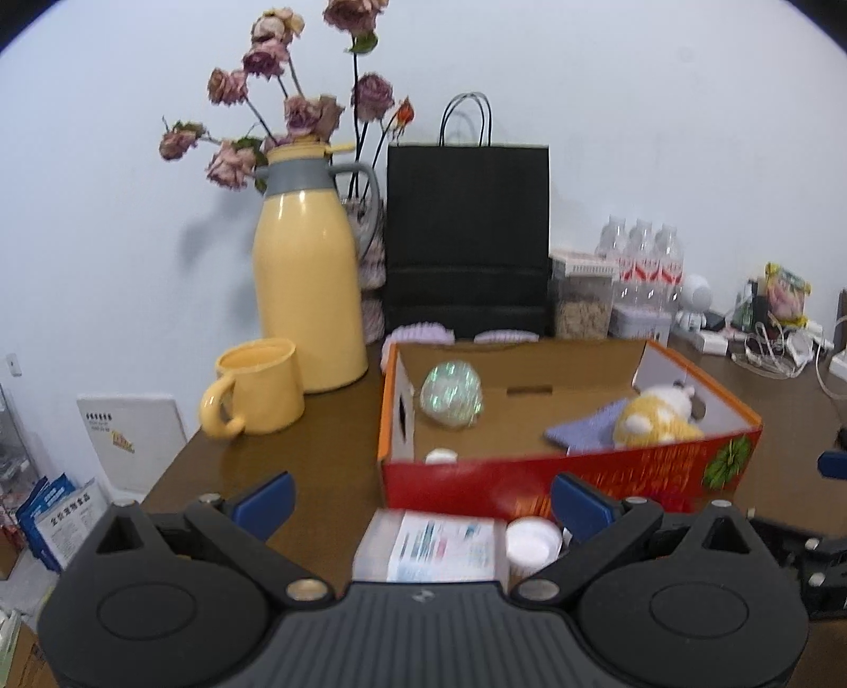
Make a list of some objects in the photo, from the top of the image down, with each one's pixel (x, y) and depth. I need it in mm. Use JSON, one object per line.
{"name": "dried pink rose", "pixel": [227, 88], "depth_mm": 390}
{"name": "dried pink rose", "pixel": [372, 94], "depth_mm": 407}
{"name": "dried pink rose", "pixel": [331, 112], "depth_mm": 417}
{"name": "dried pink rose", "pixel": [303, 115], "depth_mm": 401}
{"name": "dried pink rose", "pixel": [182, 136], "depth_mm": 425}
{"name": "dried pink rose", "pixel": [270, 143], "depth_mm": 479}
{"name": "dried pink rose", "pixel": [230, 167], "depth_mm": 408}
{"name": "clear plastic bottle", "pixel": [669, 250], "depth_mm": 623}
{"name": "clear plastic bottle", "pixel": [641, 251], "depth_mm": 634}
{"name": "yellow thermos jug", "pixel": [305, 255], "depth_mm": 421}
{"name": "clear plastic box", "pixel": [582, 284], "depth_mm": 571}
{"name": "yellow mug", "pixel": [258, 389], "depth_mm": 376}
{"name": "yellow plush toy", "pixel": [661, 414], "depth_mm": 297}
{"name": "blue cloth", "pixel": [593, 433], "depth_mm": 363}
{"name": "red cardboard box", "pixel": [503, 466], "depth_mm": 237}
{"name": "clear plastic box", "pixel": [399, 546], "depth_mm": 201}

